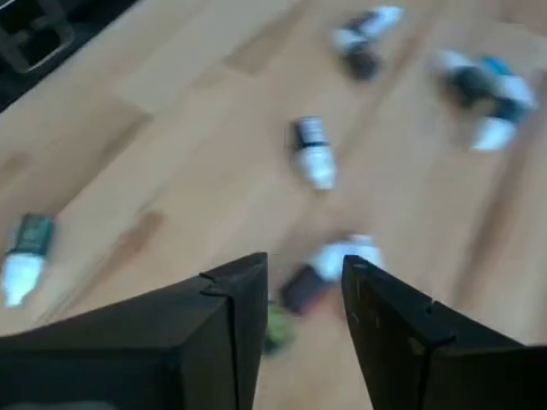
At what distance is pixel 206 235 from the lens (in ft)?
0.704

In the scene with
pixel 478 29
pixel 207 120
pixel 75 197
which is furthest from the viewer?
pixel 478 29

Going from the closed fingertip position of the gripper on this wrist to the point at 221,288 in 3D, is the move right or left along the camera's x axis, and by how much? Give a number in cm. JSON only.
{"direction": "left", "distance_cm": 2.1}

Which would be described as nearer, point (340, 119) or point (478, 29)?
point (340, 119)

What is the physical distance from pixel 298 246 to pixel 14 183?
0.179 metres

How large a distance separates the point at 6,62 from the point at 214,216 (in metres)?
0.177

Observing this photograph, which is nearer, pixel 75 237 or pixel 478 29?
pixel 75 237

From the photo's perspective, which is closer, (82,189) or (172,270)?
(172,270)

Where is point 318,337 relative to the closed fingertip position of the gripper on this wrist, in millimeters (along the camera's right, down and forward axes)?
(12, 49, 81)

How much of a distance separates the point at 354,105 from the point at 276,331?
0.166 m

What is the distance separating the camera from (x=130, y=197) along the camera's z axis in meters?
0.225

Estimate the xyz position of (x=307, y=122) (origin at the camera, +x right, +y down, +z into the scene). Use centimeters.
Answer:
(2.1, -5.2, 23.3)

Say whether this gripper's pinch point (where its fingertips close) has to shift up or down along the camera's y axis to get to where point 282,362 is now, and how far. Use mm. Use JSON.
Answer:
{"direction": "down", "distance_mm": 60}

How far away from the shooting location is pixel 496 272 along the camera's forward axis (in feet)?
0.682

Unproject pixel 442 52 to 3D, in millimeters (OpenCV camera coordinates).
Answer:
(134, -120, 291)

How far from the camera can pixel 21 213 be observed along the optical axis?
21.8cm

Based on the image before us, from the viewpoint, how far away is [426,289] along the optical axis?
0.202 metres

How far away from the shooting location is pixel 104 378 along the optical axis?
36mm

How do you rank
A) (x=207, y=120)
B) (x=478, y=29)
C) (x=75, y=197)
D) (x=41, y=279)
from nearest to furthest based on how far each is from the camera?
(x=41, y=279) < (x=75, y=197) < (x=207, y=120) < (x=478, y=29)

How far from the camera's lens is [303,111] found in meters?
0.260

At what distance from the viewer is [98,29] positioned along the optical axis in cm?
29.4

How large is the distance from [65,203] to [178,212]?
2.71 inches

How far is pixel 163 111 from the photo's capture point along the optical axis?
10.13 inches

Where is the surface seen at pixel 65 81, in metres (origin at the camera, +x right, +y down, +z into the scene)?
(-0.152, -0.090, 0.268)

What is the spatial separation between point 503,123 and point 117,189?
0.251 meters

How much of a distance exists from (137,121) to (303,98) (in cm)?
11.7

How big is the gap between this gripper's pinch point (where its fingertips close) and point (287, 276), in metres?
0.097
